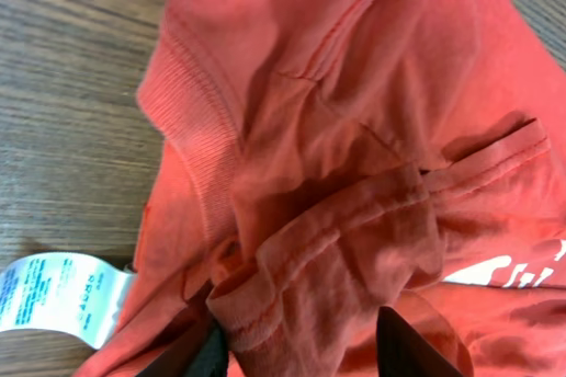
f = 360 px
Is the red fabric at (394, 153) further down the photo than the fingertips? no
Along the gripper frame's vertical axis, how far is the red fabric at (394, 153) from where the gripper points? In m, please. 0.028 up
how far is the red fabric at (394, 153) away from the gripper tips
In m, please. 0.073
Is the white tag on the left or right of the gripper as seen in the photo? left
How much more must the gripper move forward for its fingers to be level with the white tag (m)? 0.020
